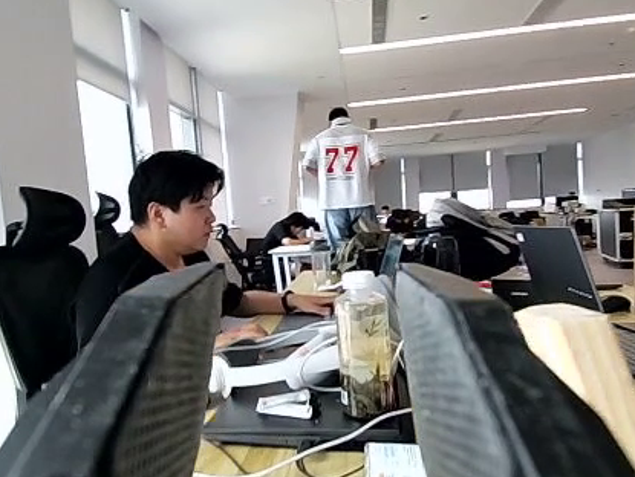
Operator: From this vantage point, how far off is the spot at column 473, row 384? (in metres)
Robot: 0.061 m.
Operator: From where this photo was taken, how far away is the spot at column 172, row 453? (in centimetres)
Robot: 7.0 cm.
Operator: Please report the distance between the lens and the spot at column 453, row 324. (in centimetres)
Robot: 6.8 cm.
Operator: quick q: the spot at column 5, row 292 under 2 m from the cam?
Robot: Yes.
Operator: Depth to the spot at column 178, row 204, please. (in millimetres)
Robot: 1081 mm.
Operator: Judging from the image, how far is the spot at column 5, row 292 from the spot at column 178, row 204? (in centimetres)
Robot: 42.8 cm.
